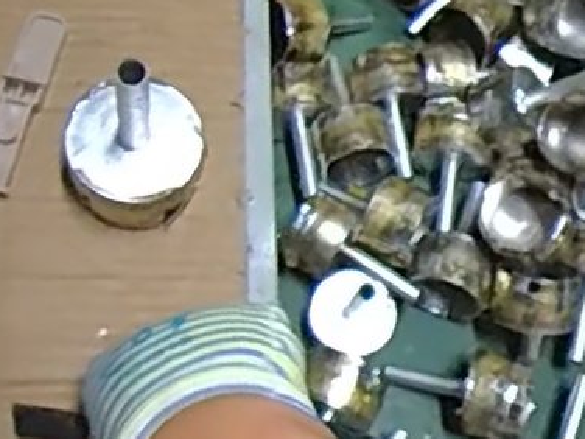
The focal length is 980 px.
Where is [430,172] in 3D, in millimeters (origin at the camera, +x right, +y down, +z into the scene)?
(111, -39, 799)

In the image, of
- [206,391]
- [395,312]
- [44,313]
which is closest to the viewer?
[206,391]

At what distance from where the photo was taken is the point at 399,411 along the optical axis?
750 mm

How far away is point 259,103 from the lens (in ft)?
1.68

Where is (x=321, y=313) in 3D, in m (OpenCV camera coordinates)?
(0.021, 0.070, 0.735)

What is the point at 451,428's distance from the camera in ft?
2.48

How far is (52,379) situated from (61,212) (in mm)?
81

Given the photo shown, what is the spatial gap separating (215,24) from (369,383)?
305 millimetres

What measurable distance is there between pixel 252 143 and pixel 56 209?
105mm

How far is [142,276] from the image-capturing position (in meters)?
0.46

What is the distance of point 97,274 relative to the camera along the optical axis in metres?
0.46

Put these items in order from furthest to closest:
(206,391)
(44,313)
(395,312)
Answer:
(395,312) → (44,313) → (206,391)

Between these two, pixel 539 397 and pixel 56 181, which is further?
pixel 539 397

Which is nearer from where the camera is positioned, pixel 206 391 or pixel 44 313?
pixel 206 391

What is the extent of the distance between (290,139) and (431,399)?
9.07 inches

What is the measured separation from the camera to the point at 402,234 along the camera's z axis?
74.5 cm

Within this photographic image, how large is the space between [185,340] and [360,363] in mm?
371

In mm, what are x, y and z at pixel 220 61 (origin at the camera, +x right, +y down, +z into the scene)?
(-38, -82, 503)

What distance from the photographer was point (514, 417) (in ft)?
2.27

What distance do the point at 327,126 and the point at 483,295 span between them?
173mm

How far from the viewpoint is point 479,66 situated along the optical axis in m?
0.80

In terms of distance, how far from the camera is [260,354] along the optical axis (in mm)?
341
